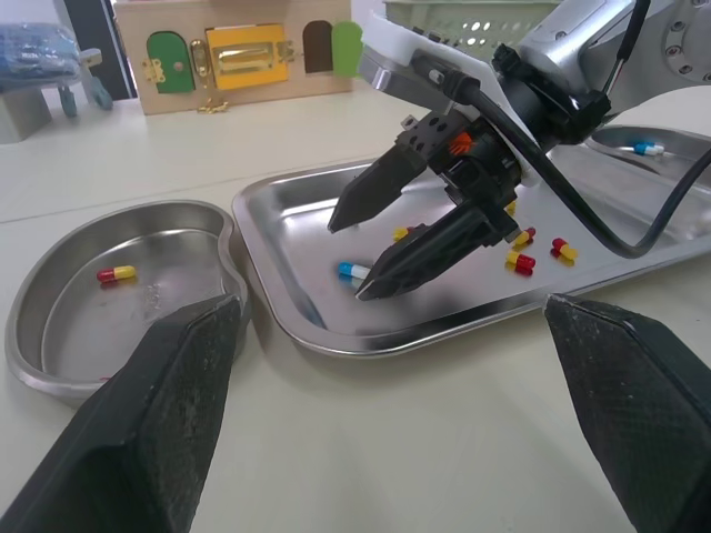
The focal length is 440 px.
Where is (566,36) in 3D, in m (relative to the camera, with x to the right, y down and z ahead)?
(0.096, -0.107, 0.199)

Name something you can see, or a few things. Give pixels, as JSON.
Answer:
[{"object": "tray", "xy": [472, 291]}]

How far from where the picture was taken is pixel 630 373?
72 millimetres

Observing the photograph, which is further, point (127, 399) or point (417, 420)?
point (417, 420)

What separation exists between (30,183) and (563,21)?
17.73 inches

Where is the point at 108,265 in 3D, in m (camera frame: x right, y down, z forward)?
(-0.158, -0.001, 0.275)

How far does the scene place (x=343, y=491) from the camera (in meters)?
0.159

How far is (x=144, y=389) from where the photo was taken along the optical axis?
6.2 cm

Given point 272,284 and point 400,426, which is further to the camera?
point 272,284

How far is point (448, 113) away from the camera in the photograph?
21.1 centimetres

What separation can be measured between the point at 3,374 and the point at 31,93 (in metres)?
0.468

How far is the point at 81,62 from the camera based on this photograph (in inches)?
19.91

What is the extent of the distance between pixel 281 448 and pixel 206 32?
542mm

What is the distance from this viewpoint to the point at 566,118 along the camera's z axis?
0.655 feet

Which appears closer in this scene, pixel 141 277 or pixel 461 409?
pixel 461 409

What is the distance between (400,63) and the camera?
0.574 ft

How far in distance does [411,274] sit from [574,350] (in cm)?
12.4

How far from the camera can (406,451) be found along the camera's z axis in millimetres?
172
